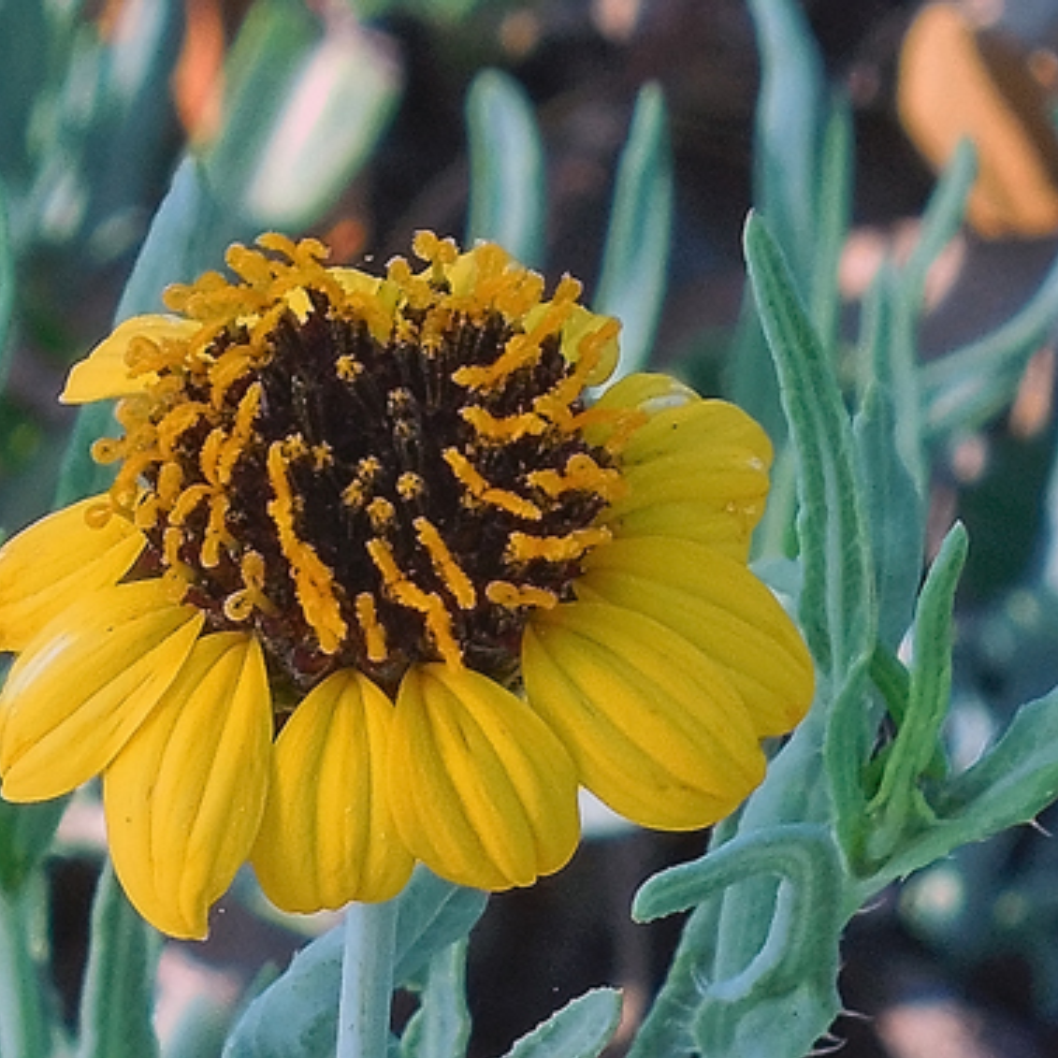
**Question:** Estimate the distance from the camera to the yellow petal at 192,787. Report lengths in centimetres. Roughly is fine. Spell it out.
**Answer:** Twelve centimetres

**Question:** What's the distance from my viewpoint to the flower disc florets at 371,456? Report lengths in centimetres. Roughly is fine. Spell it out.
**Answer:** Thirteen centimetres

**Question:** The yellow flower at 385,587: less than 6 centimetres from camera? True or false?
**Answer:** False

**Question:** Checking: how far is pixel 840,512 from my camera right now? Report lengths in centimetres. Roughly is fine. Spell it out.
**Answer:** Thirteen centimetres

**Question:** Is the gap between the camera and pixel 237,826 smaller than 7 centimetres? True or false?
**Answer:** False

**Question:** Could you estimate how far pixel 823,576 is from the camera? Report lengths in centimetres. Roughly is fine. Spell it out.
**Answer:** Thirteen centimetres

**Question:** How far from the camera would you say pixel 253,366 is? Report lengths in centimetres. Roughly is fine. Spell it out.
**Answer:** Thirteen centimetres

